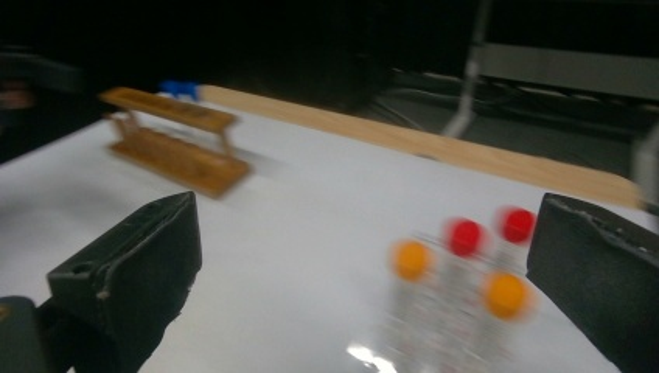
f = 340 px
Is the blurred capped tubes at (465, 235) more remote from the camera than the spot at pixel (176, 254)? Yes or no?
Yes.
